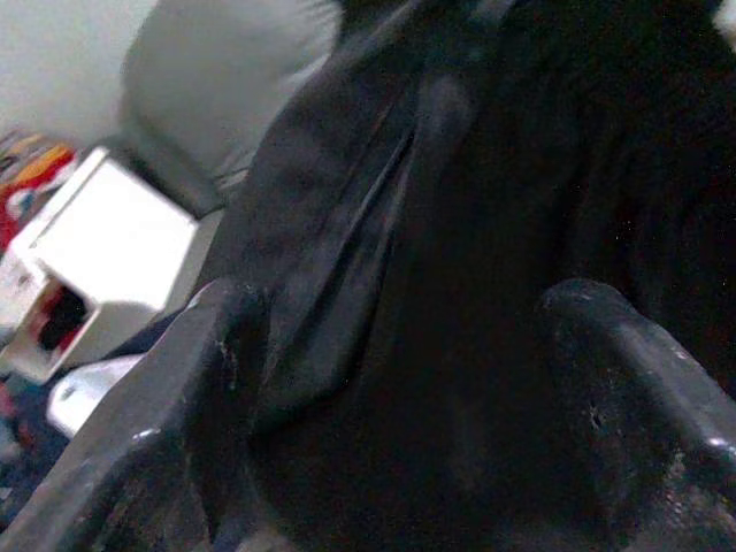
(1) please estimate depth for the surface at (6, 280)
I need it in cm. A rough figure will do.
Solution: Around 85 cm
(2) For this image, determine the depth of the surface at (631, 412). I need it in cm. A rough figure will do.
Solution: Around 7 cm
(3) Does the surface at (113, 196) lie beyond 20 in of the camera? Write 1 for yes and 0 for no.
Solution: 1
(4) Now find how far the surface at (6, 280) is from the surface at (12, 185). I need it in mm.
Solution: Around 403 mm
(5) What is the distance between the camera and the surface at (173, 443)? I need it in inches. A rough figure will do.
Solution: Around 2 in
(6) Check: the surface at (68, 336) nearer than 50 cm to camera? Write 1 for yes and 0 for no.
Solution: 0
